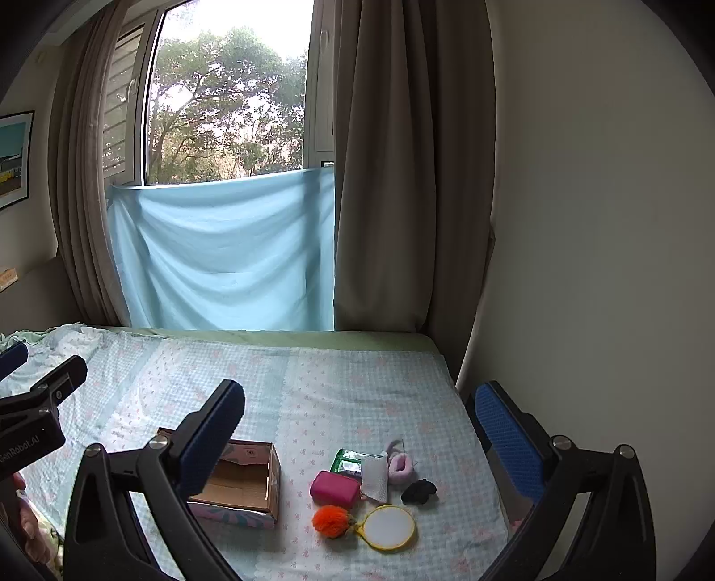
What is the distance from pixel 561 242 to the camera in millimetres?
522

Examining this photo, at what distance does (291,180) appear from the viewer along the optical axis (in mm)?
1027

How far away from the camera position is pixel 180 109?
866mm

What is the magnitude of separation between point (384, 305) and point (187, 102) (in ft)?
4.442

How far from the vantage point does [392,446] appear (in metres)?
0.623

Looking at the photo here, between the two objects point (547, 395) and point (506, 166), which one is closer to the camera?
point (547, 395)

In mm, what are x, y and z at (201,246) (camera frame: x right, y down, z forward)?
(-714, -269, 1097)

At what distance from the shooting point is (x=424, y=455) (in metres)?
0.595

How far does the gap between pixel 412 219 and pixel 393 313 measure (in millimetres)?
361

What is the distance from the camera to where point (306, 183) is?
1039 mm

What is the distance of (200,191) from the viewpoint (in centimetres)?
99.5

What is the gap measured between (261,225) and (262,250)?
114mm

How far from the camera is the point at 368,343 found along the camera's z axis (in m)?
1.015

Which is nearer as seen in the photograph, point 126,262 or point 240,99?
point 240,99

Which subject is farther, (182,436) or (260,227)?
(260,227)

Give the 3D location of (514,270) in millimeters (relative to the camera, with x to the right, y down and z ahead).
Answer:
(482, -108, 743)

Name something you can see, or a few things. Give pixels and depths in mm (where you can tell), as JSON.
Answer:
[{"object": "orange pompom", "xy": [330, 521], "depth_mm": 401}, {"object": "white cloth", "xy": [374, 477], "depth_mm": 512}, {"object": "green packet", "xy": [349, 463], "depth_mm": 564}, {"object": "wall", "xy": [581, 224], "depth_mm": 445}, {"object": "pink pouch", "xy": [335, 488], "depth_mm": 488}, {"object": "yellow-rimmed mirror", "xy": [388, 528]}]

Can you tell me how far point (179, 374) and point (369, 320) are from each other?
750 mm
